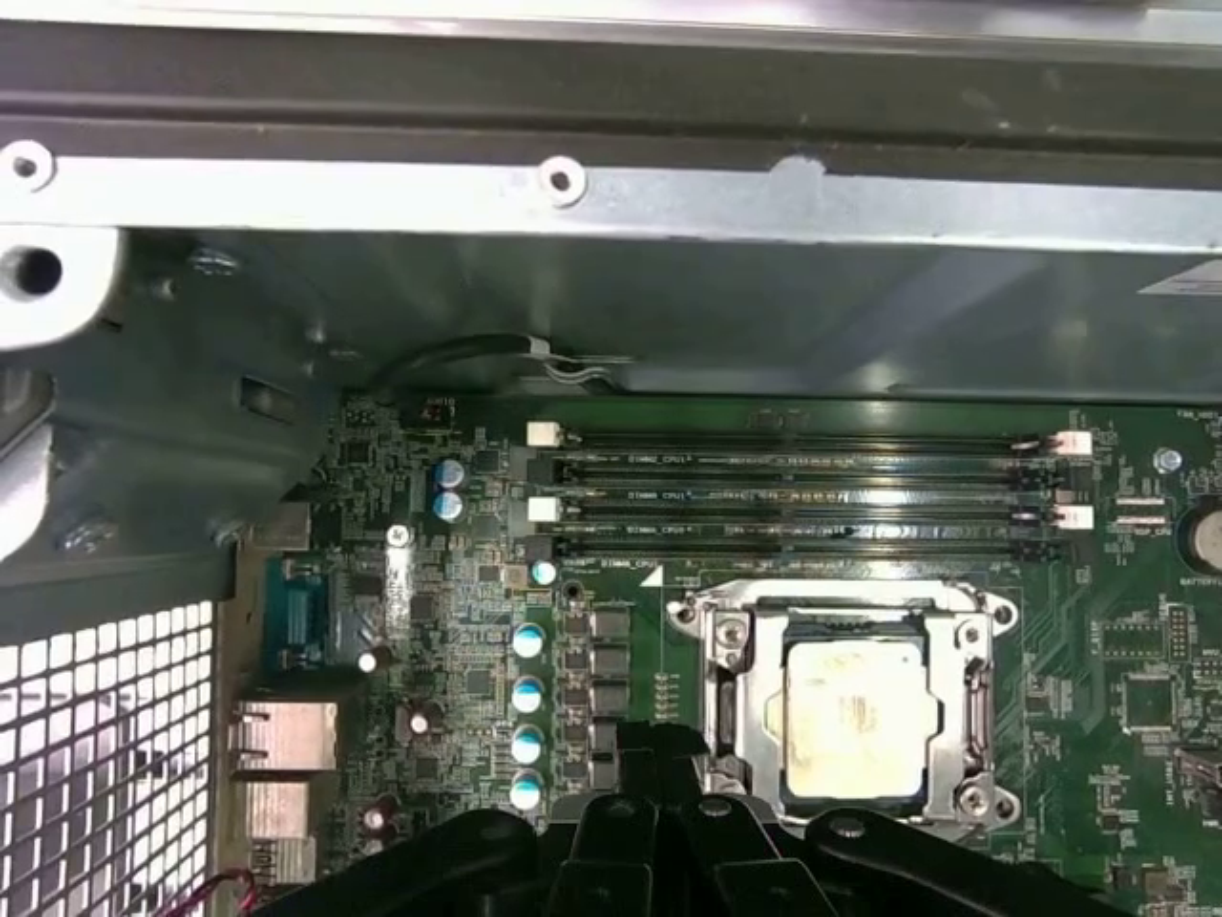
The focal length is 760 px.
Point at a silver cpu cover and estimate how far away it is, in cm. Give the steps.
Position in the image: (846, 686)
Opposite edges: (703, 708), (991, 708)
Size in the image = 991 - 703 = 288 px
Actual size: about 8.3 cm
Distance from the camera = focal length * actual size / size in the image = 760 * 8.3 / 288 = 21.9 cm
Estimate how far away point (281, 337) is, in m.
0.14
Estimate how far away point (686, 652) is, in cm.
21.8
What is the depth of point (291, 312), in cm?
13.7
